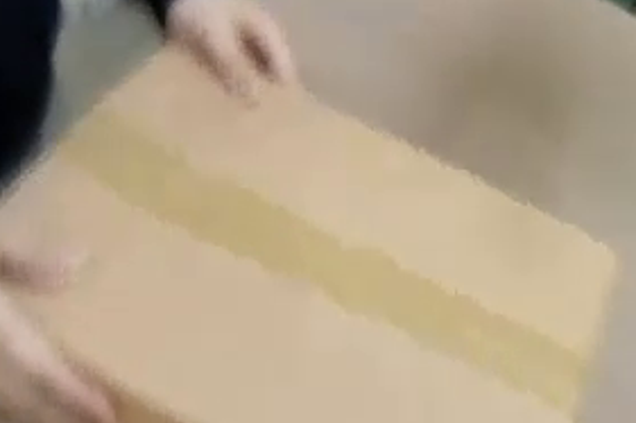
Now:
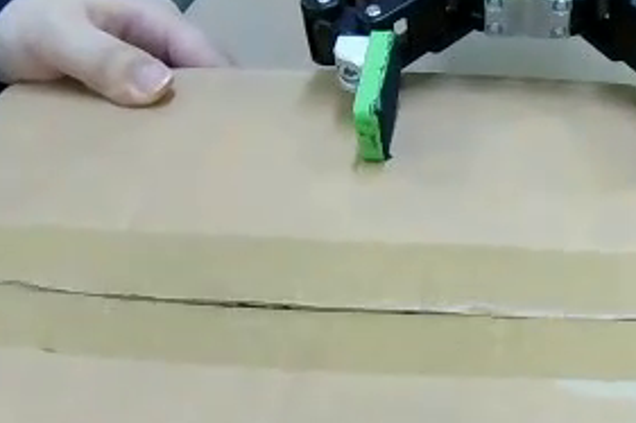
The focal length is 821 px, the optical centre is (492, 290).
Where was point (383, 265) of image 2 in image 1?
[324, 242]
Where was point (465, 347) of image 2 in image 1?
[338, 291]
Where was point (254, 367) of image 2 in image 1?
[255, 266]
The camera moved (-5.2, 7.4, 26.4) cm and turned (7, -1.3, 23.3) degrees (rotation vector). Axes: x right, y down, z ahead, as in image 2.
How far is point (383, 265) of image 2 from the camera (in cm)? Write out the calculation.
Same point in image 1: (324, 242)
Lens distortion: small
Without the rotation = (324, 242) rotated by (-7, 1.3, -23.3) degrees = (357, 406)
Parallax in y = 406 - 265 = 141 px
Pixels from centre = 406 - 290 = 116 px
Depth = (focal length * move down - pixels from centre * move ahead) / parallax = (821 * 7.4 - 116 * 26.4) / 141 = (6075.4 - 3062.4) / 141 = 3013 / 141 = 21.4 cm
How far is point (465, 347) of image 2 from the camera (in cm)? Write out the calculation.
Same point in image 1: (338, 291)
Lens distortion: small
Without the rotation = (338, 291) rotated by (-7, 1.3, -23.3) degrees = (388, 447)
Parallax in y = 447 - 347 = 100 px
Pixels from centre = 447 - 290 = 157 px
Depth = (focal length * move down - pixels from centre * move ahead) / parallax = (821 * 7.4 - 157 * 26.4) / 100 = (6075.4 - 4144.8) / 100 = 1930.6 / 100 = 19.3 cm
